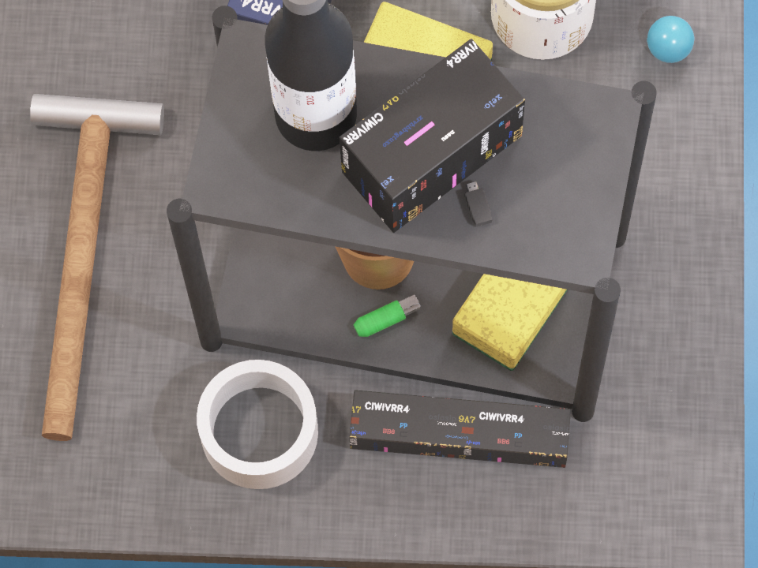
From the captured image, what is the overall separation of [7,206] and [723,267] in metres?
0.603

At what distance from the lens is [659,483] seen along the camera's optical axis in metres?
2.327

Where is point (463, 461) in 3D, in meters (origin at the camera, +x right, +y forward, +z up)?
(0.069, 2.336, -0.145)

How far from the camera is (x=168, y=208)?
2.058 metres

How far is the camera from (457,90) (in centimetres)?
200.3

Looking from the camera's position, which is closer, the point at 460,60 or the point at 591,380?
the point at 460,60

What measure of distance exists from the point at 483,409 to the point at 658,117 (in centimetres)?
30.8

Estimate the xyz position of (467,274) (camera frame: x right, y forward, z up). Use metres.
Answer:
(0.073, 2.367, 0.008)

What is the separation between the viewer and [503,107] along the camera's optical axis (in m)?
1.999

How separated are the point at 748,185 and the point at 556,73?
73.1 centimetres

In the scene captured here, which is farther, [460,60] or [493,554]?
[493,554]

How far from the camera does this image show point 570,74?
2.438 metres

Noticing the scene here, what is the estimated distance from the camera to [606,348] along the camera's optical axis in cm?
215.3

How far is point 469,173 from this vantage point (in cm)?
205.6

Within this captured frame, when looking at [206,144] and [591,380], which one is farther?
[591,380]

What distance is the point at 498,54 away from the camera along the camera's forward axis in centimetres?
244.5

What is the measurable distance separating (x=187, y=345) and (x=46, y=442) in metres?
0.140
